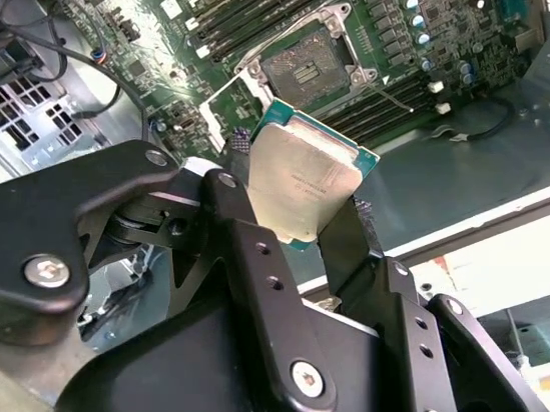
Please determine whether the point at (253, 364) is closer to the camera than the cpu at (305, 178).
yes

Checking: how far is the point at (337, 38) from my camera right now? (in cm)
31.7 centimetres

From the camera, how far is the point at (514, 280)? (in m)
0.488 metres

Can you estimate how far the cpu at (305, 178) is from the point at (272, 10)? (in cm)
21.3 centimetres

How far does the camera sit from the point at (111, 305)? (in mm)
342 millimetres

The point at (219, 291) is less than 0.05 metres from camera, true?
no

